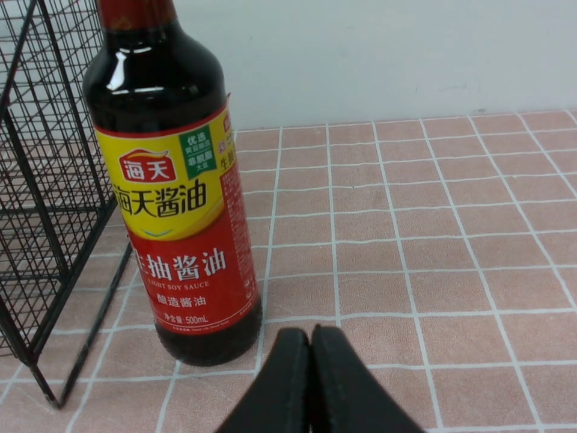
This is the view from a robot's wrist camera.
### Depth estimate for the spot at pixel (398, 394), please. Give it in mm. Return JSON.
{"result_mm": 294}

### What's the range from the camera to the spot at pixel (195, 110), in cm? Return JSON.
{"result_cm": 22.5}

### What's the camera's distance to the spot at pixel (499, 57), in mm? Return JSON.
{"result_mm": 555}

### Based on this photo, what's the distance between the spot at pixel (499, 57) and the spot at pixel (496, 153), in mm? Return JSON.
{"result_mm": 112}

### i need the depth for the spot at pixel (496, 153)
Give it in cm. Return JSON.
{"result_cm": 51.1}

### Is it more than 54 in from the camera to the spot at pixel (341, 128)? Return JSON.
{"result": false}

